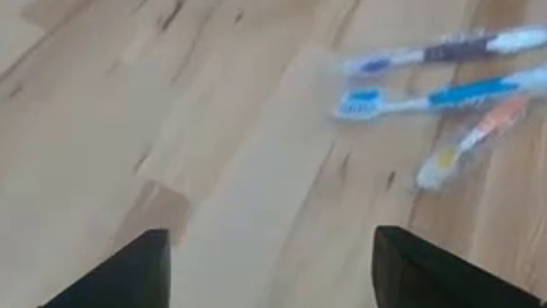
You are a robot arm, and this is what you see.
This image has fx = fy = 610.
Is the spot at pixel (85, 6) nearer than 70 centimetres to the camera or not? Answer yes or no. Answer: Yes
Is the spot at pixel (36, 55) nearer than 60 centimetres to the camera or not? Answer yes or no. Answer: Yes
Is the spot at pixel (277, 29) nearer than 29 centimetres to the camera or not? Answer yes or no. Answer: No
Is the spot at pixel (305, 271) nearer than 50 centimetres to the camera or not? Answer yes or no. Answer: Yes
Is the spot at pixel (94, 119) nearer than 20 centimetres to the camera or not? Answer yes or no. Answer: No
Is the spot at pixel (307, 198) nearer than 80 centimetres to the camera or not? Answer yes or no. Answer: Yes
